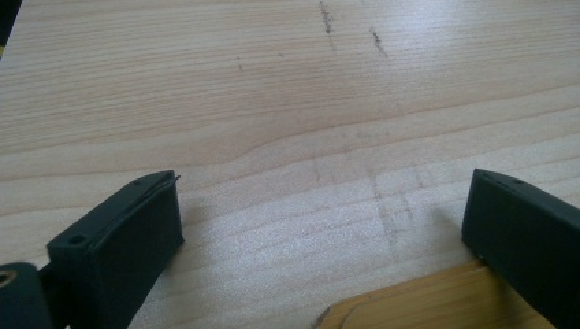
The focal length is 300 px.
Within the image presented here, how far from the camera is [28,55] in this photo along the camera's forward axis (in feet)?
0.448

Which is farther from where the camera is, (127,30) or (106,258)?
(127,30)

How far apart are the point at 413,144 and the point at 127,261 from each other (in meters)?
0.101

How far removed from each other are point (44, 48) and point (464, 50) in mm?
196

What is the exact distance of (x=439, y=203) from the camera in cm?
10.4

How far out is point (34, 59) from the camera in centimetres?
13.5

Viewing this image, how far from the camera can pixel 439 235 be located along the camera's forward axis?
0.099 m

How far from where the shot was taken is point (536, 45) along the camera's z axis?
0.137m

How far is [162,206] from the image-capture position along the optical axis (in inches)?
2.99

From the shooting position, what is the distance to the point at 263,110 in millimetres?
122

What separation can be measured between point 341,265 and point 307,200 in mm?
24

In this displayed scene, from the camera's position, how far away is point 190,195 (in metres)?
0.106

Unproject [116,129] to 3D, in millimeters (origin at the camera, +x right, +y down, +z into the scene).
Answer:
(-70, -14, 119)

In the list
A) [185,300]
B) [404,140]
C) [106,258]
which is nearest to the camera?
[106,258]

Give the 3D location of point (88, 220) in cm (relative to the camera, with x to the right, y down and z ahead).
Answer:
(-4.2, 1.1, 6.1)

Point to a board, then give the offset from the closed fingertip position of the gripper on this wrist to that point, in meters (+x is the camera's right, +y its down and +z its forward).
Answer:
[437, 302], offset (0.032, 0.031, -0.030)

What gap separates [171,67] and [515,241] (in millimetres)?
138

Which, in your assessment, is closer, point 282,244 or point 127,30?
point 282,244
